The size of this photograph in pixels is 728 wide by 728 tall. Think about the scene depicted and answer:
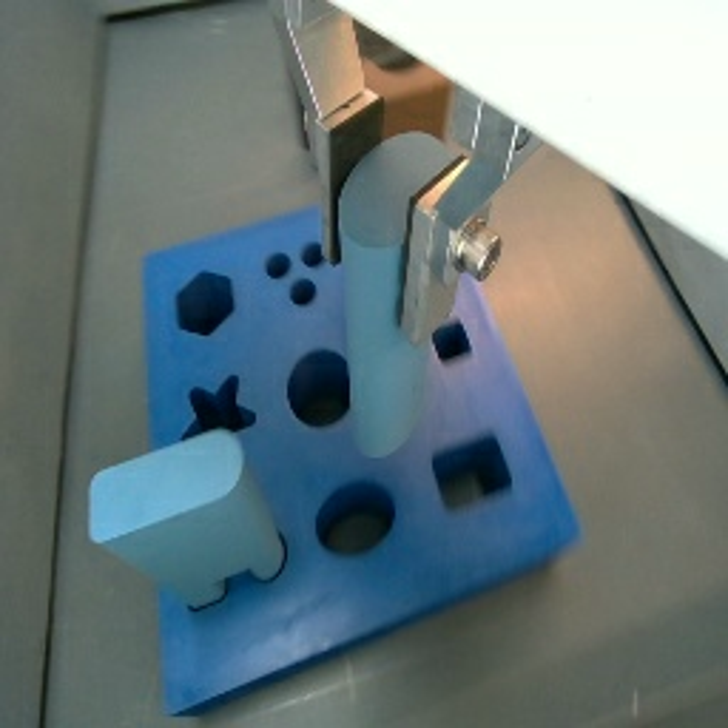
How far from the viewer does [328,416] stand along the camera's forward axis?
1.065 feet

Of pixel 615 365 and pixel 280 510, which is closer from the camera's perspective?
pixel 280 510

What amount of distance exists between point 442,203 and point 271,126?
1.291 ft

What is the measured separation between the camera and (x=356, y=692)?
26.1cm

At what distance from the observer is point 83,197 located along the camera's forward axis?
41.5 centimetres

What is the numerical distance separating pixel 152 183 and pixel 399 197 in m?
0.369

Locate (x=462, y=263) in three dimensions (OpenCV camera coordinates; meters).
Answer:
(0.028, -0.020, 0.115)

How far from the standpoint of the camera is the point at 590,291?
375 millimetres

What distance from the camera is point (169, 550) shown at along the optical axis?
0.170 metres

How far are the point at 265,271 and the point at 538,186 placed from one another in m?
0.272

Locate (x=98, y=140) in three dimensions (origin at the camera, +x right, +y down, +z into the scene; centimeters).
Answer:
(-26.3, -17.4, 45.1)

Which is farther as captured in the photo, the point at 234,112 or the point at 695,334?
the point at 234,112

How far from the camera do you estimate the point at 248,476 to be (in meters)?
0.167

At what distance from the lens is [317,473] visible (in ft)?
0.859

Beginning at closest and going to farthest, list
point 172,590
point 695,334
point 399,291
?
point 399,291 < point 172,590 < point 695,334

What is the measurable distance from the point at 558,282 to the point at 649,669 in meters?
0.222

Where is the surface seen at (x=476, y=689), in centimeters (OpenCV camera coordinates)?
(7.1, 14.3, 26.1)

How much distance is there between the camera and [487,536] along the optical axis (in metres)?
0.248

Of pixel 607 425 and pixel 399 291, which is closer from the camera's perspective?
pixel 399 291

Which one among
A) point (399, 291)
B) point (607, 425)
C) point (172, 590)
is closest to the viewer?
point (399, 291)

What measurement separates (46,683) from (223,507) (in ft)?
0.661

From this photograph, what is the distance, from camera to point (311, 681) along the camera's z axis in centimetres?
26.3

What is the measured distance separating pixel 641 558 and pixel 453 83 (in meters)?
0.255
